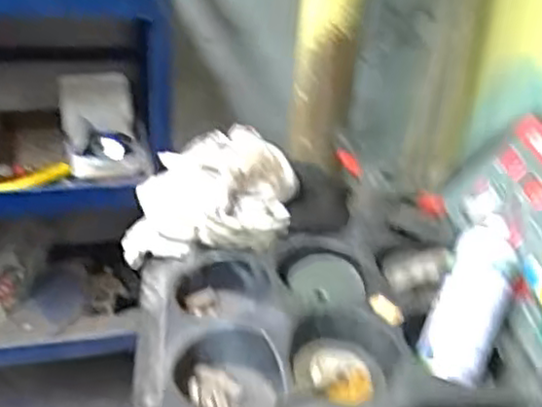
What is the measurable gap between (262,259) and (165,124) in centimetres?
53.8

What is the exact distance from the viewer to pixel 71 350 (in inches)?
55.12

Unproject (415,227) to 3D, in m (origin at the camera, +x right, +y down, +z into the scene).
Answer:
(0.181, 0.030, 0.866)

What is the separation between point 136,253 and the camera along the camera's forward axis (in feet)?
2.913

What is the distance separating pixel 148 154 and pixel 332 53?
390 mm

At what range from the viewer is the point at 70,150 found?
1297 mm

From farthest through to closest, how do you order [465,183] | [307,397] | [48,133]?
[48,133] > [465,183] > [307,397]

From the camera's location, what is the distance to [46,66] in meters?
1.388

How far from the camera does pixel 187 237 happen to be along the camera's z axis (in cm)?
86.0

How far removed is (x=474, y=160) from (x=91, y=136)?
0.752m

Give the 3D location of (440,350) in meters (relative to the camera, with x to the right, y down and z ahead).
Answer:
(0.174, 0.150, 0.711)

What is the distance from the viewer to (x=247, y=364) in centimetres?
75.6

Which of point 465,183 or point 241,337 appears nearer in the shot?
point 241,337

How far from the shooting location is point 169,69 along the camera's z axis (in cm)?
117.0

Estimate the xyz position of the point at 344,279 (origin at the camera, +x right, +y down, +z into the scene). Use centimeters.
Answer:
(9.4, 9.7, 88.5)

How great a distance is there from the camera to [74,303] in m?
1.557

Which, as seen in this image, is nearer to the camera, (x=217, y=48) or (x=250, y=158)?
(x=250, y=158)

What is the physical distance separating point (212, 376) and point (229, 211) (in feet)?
0.661

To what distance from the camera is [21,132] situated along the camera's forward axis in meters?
1.482

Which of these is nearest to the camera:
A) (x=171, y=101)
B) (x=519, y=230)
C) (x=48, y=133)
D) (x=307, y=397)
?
(x=307, y=397)

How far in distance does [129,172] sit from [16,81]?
0.329 meters

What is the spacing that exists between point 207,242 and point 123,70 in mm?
624
